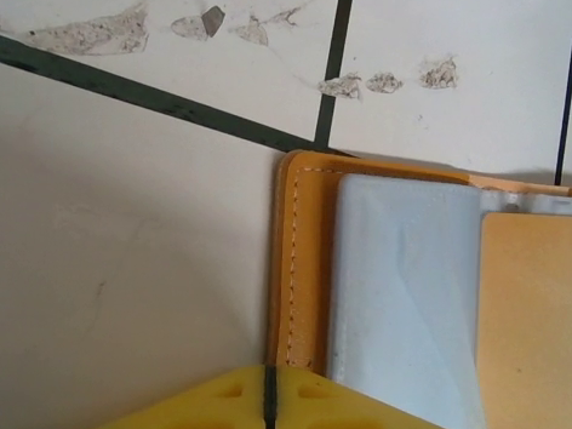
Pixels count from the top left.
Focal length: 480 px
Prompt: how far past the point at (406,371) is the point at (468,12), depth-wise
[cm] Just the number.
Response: 2.0

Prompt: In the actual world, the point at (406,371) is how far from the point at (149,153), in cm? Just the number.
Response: 7.5

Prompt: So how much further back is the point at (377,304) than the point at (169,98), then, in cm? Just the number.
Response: 2.2

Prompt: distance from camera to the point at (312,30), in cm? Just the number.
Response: 10.1

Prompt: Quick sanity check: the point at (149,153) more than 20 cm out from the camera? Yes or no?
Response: no

